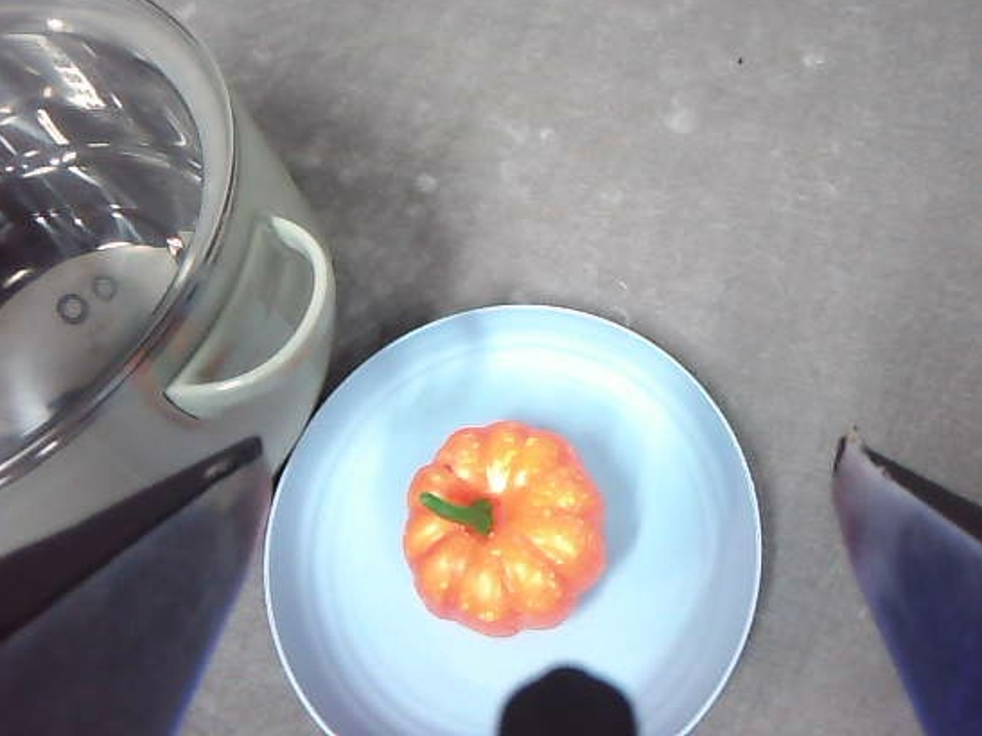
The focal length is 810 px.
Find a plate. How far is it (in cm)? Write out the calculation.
Pixel: (657, 415)
Edges: (513, 306), (513, 693)
Size in pixels = 693 - 306 = 387 px
True size: about 16.3 cm
Depth = focal length * true size / size in pixels = 810 * 16.3 / 387 = 34.1 cm
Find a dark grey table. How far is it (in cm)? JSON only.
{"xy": [720, 90], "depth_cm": 46.3}
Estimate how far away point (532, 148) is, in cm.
45.0
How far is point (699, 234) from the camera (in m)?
0.42
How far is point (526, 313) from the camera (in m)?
0.38
